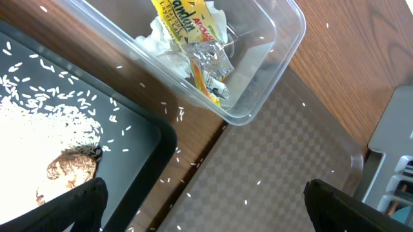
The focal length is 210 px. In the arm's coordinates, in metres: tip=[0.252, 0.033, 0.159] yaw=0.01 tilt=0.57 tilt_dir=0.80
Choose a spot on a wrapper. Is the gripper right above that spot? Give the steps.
Wrapper: at (210, 64)
Going straight down, the gripper lands at: (148, 136)
Error right in the image: about 0.062 m
Error up in the image: about 0.082 m
Image right, in the arm's axes = (cos(yaw), sin(yaw)) = (cos(0.01), sin(0.01)) = (1.000, 0.010)
Image up, in the arm's axes = (-sin(yaw), cos(yaw)) = (-0.010, 1.000)
Move = error right * image right + error up * image up = 0.062 * (1.000, 0.010) + 0.082 * (-0.010, 1.000) = (0.061, 0.083) m
Goal = tip + move = (0.252, 0.033) + (0.061, 0.083) = (0.313, 0.116) m
Distance to move = sqrt(0.061^2 + 0.083^2) = 0.103 m
Lined up (within 0.02 m)? 0.103 >= 0.02, so no
